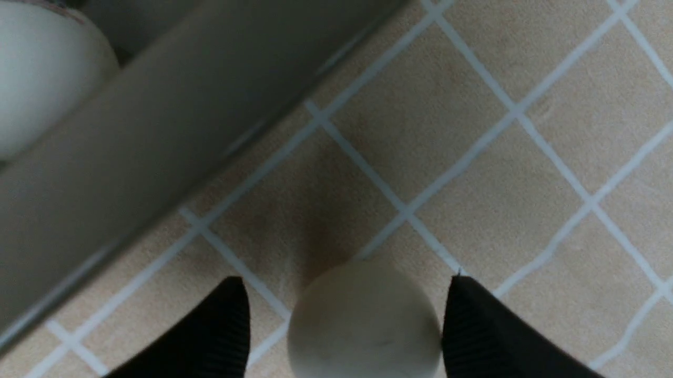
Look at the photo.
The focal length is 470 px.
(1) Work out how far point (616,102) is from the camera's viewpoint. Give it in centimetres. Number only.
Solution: 15.1
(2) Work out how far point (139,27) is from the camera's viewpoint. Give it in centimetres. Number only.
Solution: 12.8
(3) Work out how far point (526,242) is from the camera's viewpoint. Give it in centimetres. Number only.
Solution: 14.9
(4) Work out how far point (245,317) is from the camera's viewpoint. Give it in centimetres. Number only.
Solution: 11.0
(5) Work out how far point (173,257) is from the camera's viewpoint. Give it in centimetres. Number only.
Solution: 13.5
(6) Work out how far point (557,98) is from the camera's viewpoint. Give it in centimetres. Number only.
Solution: 14.9
